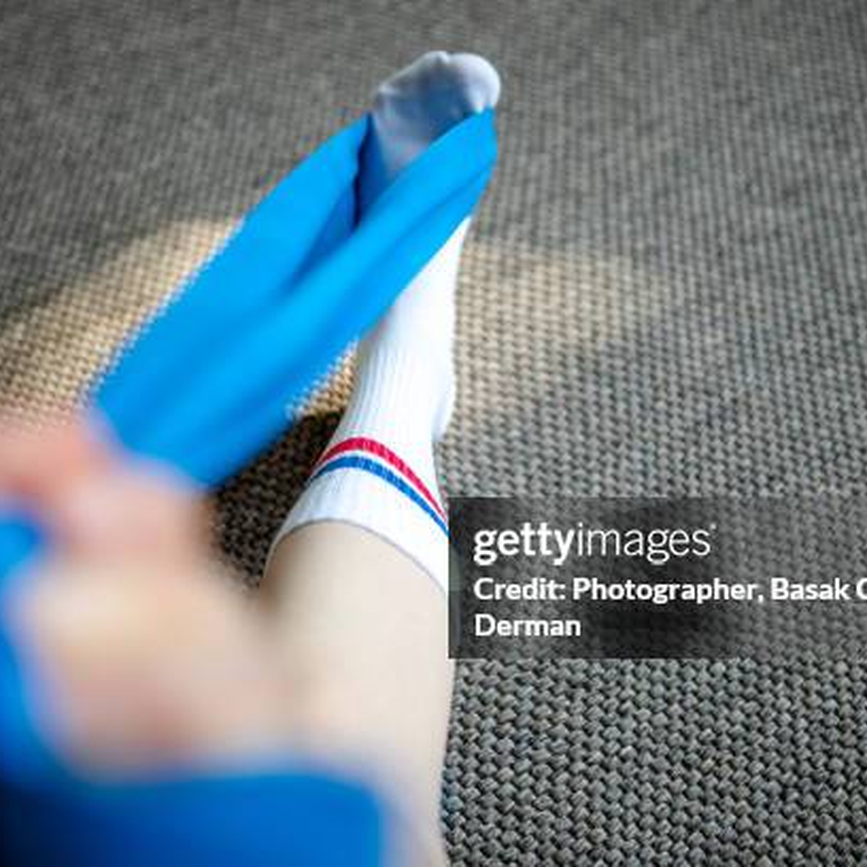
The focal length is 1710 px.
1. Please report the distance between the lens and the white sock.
44.1 in.
